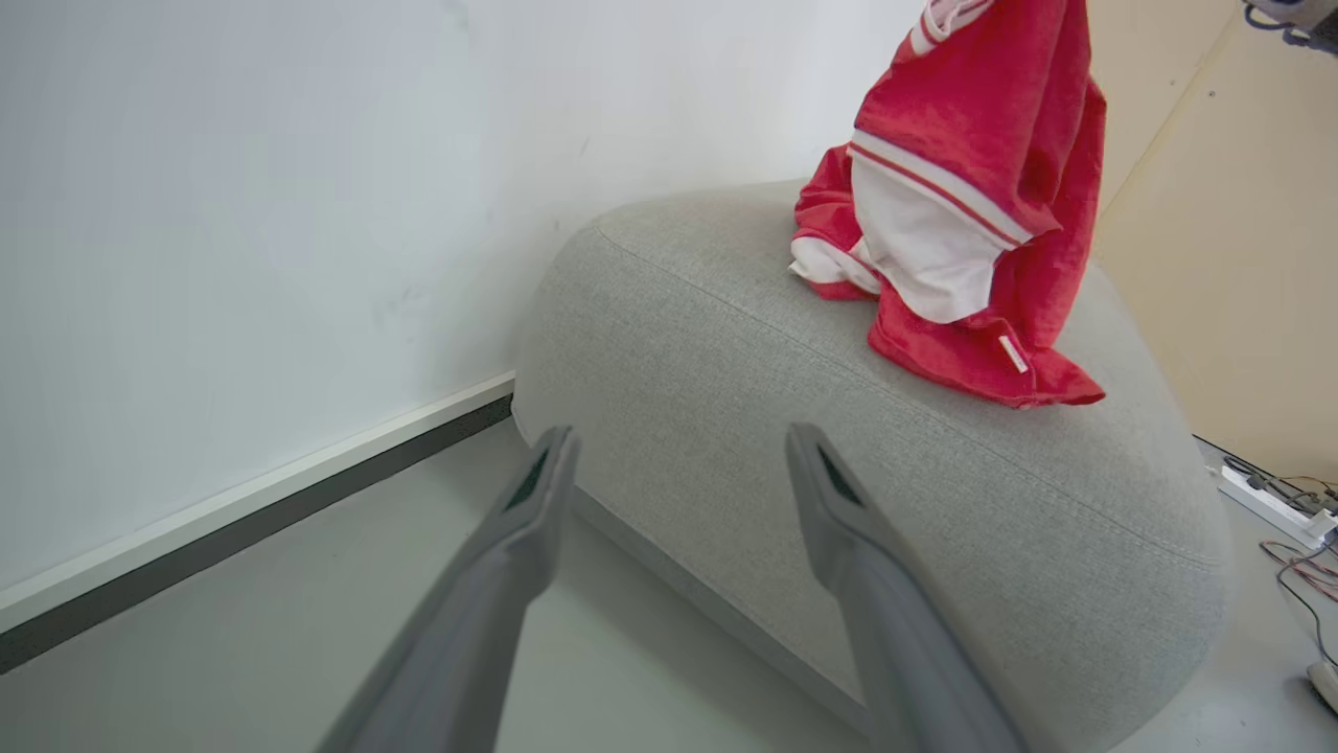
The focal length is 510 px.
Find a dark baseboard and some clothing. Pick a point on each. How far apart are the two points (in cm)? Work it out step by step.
Dark baseboard: at (164, 568), depth ≈ 40.0 cm
Clothing: at (945, 210), depth ≈ 30.7 cm
Gap across the image ≈ 63.2 cm
Depth gap = 40.0 − 30.7 = 9.3 cm
Total distance = √(gap across the image² + depth gap²) = √(63.2² + 9.3²) = 63.9 cm
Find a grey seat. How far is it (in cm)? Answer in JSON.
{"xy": [1052, 503], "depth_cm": 29.7}
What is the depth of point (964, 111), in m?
0.28
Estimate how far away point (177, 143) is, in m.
0.28
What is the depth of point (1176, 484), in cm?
31.1
